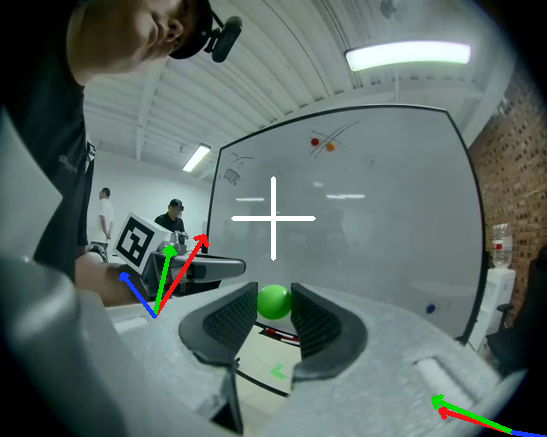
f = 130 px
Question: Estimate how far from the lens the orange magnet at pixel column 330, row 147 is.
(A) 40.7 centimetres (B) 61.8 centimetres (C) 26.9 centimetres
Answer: A

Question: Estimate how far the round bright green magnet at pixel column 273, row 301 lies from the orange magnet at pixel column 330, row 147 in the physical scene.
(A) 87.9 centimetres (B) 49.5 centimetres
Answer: B

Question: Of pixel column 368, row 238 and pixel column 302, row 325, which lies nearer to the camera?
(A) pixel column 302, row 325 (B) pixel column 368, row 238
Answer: A

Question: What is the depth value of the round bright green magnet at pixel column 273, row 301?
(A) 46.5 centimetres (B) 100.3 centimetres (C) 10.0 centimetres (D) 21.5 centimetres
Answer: C

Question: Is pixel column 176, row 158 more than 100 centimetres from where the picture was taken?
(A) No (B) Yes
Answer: B

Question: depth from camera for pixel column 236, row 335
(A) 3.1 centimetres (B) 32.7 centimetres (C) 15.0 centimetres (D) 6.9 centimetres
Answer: D

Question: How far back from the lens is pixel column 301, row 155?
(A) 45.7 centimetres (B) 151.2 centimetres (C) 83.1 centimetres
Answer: A

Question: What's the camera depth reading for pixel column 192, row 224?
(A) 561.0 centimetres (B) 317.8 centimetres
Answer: B

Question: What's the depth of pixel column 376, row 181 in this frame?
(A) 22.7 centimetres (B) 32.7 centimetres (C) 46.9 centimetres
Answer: B

